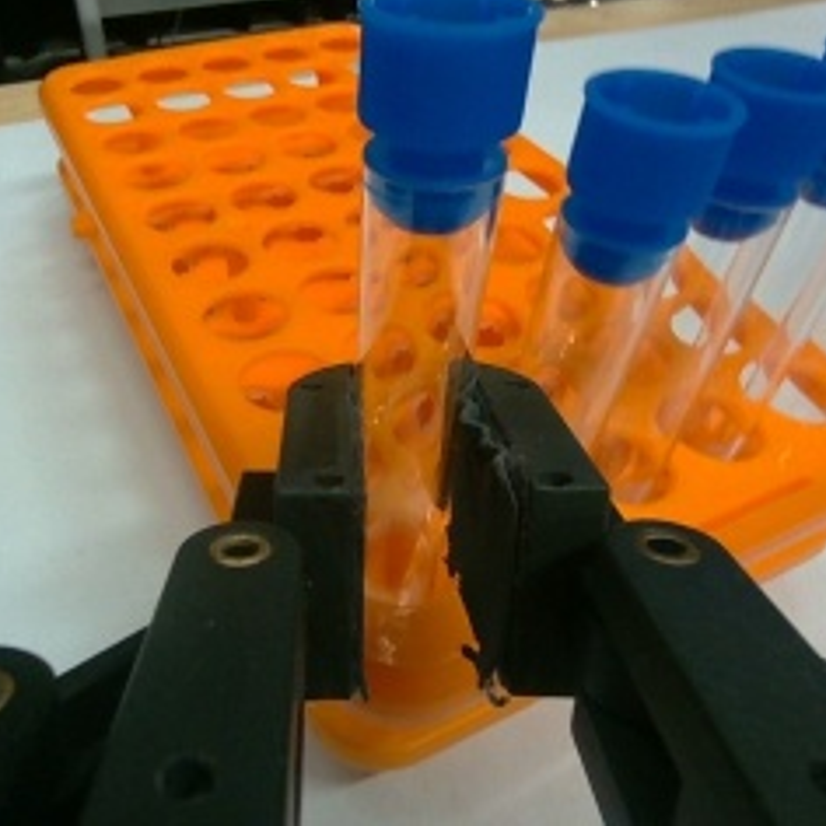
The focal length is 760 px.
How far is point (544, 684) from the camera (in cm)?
8.3
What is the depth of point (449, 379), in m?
0.082
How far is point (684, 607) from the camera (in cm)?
6.4
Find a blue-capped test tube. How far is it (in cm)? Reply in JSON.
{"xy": [663, 120], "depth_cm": 8.0}
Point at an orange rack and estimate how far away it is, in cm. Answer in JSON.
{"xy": [208, 134], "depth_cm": 23.4}
